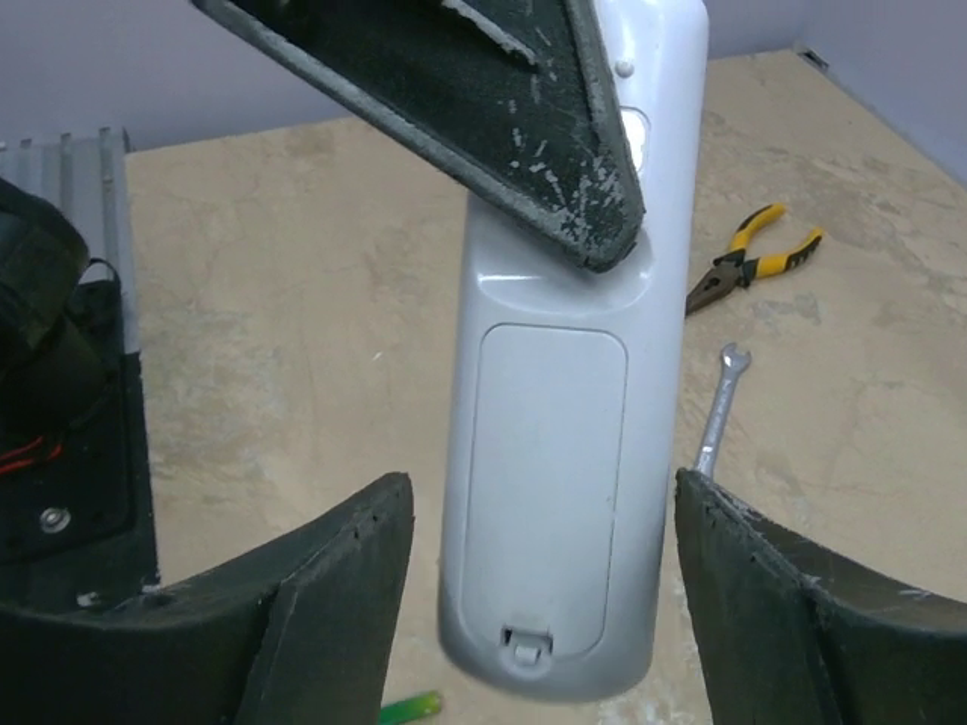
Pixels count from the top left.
Question: Test item: indicate whether the silver wrench at (713, 416) is located left or right of the gripper.
Answer: right

Question: How much reach is still needed along the approach axis to get level with the silver wrench at (713, 416)? Use cm.
Answer: 18.9

